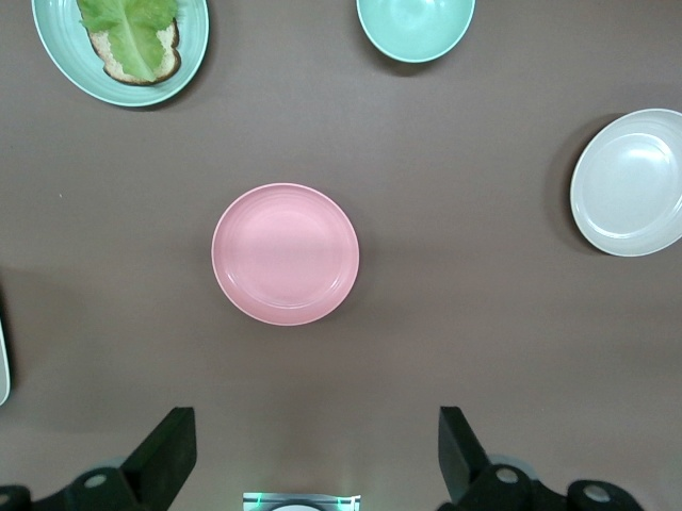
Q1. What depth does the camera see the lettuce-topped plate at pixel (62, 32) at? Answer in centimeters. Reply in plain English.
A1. The distance from the camera to the lettuce-topped plate at pixel (62, 32) is 49.1 centimeters.

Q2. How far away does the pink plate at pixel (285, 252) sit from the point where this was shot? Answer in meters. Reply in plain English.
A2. In camera coordinates, the pink plate at pixel (285, 252) has a depth of 0.576 meters.

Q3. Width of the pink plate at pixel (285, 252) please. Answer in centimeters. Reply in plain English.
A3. From the image, the width of the pink plate at pixel (285, 252) is estimated at 19.7 centimeters.

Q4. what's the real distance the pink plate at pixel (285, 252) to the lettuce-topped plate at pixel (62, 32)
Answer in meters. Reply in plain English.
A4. The estimated distance from the lettuce-topped plate at pixel (62, 32) to the pink plate at pixel (285, 252) is 0.376 meters.

